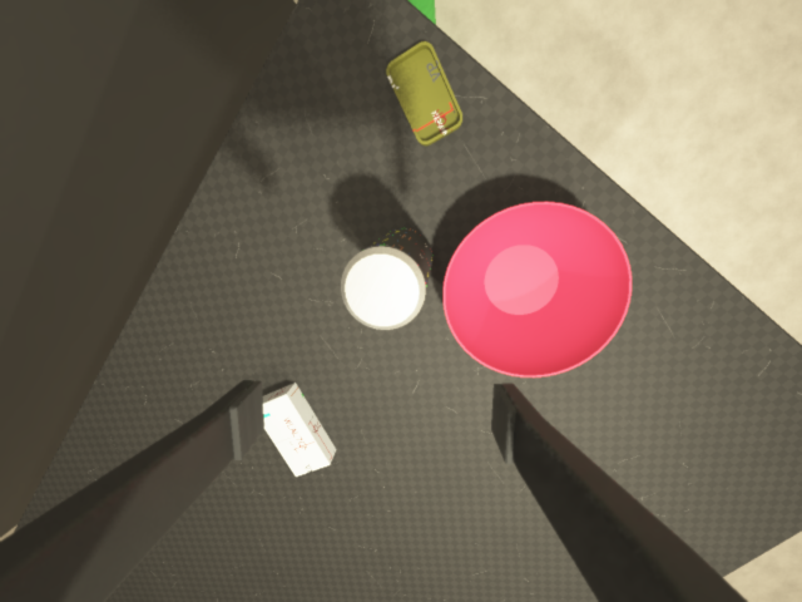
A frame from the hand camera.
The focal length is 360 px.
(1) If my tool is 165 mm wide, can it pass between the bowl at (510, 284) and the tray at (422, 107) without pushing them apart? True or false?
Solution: False.
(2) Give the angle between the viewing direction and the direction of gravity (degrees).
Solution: 18
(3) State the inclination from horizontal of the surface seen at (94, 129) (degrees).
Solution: 90
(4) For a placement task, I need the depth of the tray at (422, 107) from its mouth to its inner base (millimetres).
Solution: 9
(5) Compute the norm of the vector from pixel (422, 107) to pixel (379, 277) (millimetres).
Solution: 178
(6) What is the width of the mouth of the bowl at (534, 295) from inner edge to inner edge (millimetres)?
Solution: 139
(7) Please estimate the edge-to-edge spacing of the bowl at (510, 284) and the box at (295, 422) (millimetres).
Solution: 193
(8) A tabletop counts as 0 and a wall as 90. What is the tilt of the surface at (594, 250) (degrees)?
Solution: 55
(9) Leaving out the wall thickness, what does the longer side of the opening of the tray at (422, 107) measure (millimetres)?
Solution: 65
